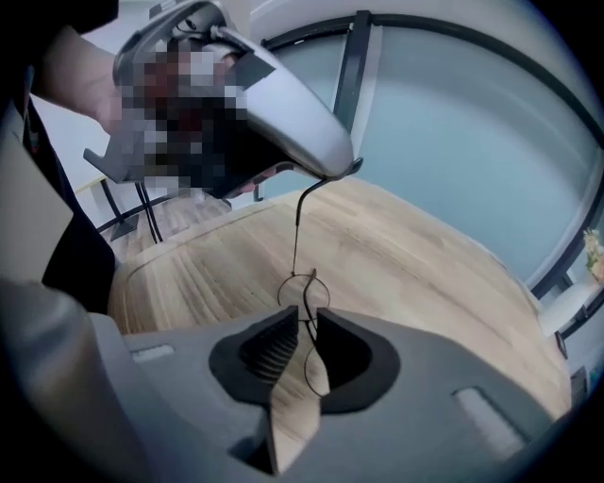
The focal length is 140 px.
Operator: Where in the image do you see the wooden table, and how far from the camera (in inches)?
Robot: 415,254, 10 inches
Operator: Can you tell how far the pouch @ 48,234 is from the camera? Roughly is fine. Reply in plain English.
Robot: I can't spot any pouch.
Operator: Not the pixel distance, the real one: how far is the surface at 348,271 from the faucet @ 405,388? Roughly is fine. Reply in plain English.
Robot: I don't see a faucet.
